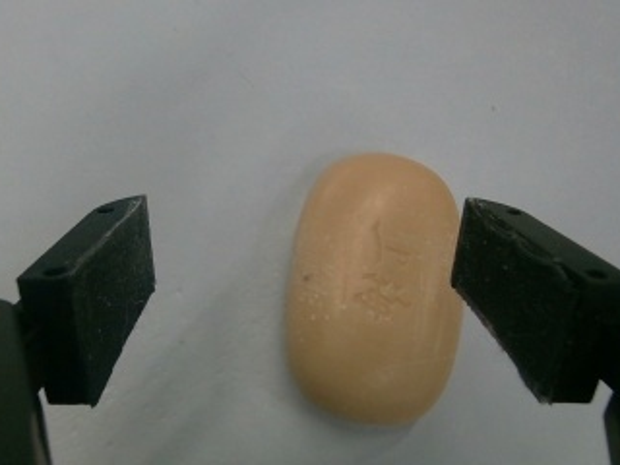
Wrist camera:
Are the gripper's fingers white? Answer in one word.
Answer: Black.
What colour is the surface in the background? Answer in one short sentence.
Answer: The surface is light grey.
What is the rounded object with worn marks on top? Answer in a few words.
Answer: A bar of soap.
Distance of point column 363, row 119 relative to the soap bar located at column 372, row 289?
Answer: approximately 8.2 cm
